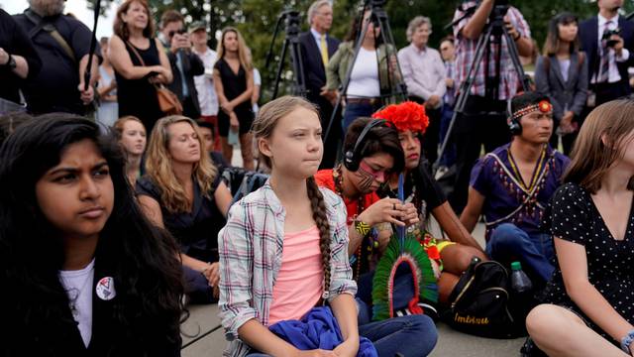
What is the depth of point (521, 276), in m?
2.686
